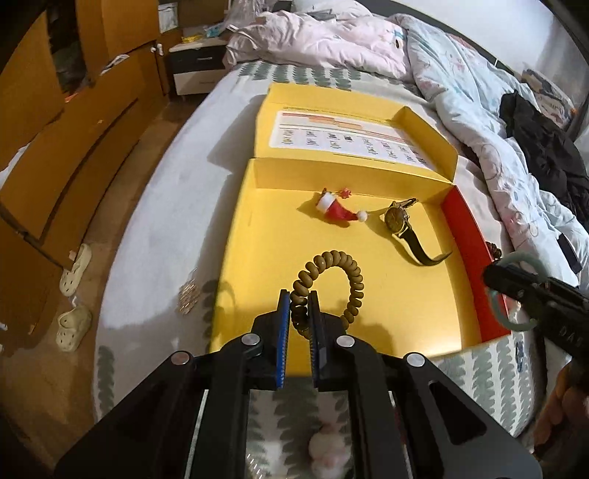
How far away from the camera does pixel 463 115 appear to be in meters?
0.464

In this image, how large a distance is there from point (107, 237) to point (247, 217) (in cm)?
83.7

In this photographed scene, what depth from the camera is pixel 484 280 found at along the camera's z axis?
124 millimetres

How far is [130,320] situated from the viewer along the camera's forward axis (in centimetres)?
20.8

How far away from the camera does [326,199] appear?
0.285 metres

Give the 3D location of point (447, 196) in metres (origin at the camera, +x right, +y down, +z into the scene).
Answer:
(0.258, -0.073, 0.321)

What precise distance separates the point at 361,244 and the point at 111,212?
1.026 meters

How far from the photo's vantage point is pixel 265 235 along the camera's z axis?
281mm

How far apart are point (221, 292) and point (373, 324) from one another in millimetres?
159

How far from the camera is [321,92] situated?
427 millimetres

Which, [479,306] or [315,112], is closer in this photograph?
[479,306]

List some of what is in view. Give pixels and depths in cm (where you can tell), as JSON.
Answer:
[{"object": "yellow box", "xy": [257, 265], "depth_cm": 25.8}, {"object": "open lid", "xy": [353, 136], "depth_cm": 35.7}, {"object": "rumpled quilt", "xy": [459, 85], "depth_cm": 63.0}, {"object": "wristwatch", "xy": [399, 220], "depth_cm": 27.0}, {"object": "small Santa-hat trinket", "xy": [337, 210], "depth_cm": 28.4}, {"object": "brown spiral hair tie", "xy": [331, 283]}]

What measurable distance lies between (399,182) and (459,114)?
18.37 inches

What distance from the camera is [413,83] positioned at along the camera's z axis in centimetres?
66.1

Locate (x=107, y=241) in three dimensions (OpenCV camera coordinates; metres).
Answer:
(-0.769, 0.007, 0.696)

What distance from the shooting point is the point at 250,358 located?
72 millimetres

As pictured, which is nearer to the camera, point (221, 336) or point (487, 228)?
point (221, 336)

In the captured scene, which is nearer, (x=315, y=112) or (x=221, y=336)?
(x=221, y=336)
